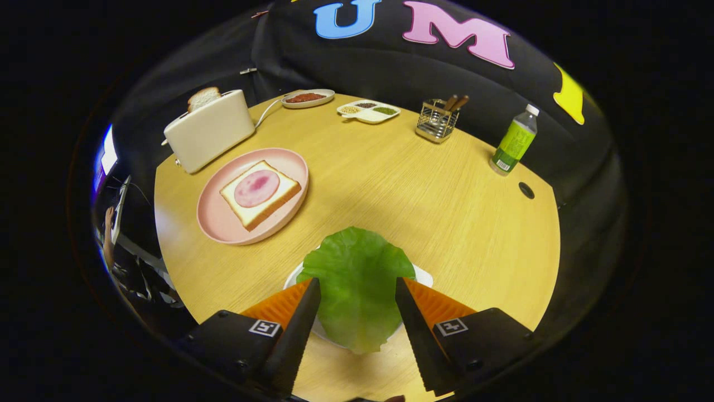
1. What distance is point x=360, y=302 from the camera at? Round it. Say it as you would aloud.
fifteen centimetres
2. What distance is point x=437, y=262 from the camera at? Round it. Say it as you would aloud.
twenty-two centimetres
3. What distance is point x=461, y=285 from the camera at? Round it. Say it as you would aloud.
twenty centimetres
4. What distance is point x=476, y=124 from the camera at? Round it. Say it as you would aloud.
forty-five centimetres
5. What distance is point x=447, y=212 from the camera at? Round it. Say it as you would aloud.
twenty-seven centimetres
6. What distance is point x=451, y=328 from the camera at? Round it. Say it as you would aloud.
six centimetres
